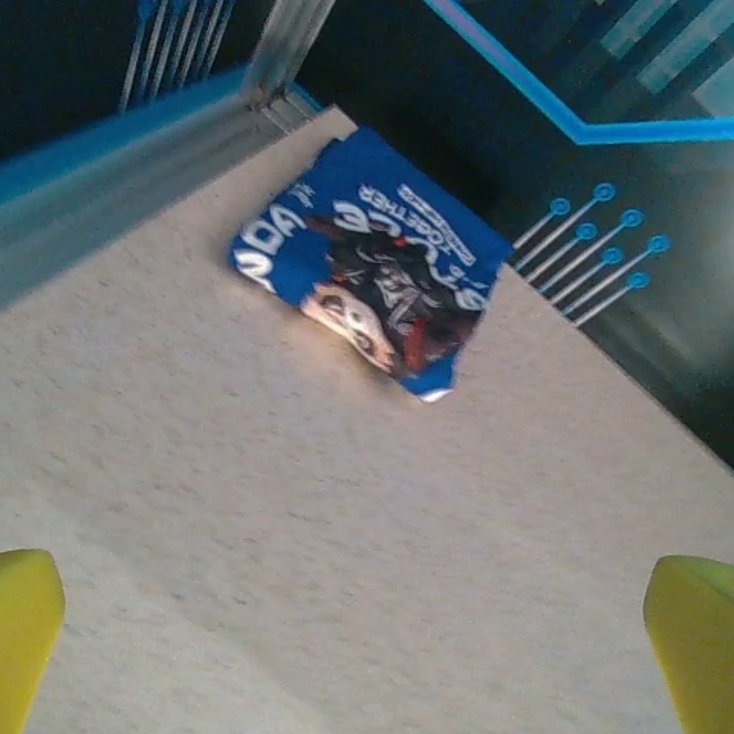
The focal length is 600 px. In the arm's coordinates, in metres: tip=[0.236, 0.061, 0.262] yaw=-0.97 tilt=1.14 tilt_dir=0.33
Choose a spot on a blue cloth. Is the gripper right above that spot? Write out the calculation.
Blue cloth: at (366, 245)
Where the gripper would land: (77, 698)
Offset right in the image ≈ 0.132 m
Offset up in the image ≈ 0.324 m
Image right, in the arm's axes = (cos(yaw), sin(yaw)) = (cos(-0.97), sin(-0.97)) = (0.565, -0.825)
Image up, in the arm's axes = (-sin(yaw), cos(yaw)) = (0.825, 0.565)
Move = offset right × image right + offset up × image up = 0.132 × (0.565, -0.825) + 0.324 × (0.825, 0.565) = (0.342, 0.074) m
New position = tip + move = (0.236, 0.061) + (0.342, 0.074) = (0.578, 0.135) m
Distance to move = √(0.342² + 0.074²) = 0.350 m
Lined up (within 0.02 m)? 0.350 ≥ 0.02, so no
